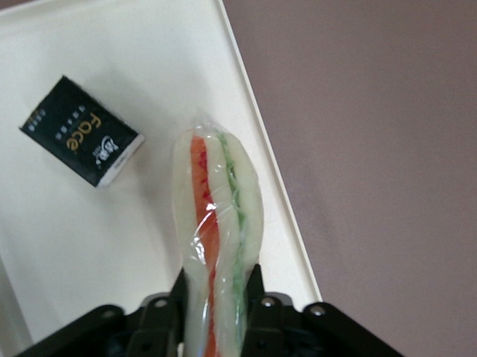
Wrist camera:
The overall length of the small black box at (x=80, y=142) works out to 0.073 m.
Measured in 3D, the distance from the cream tray at (x=60, y=238) to the small black box at (x=80, y=142) is 0.091 m.
Edge to edge, the small black box at (x=80, y=142) spans 0.051 m.
